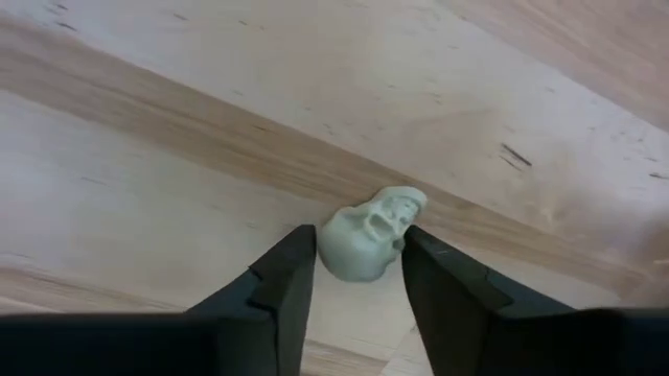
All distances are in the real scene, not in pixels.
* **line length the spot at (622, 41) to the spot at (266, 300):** 0.11 m
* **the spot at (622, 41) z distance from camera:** 0.09 m
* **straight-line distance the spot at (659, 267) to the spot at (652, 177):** 0.04 m
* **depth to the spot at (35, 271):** 0.10 m
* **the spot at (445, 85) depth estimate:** 0.09 m
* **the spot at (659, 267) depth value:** 0.12 m
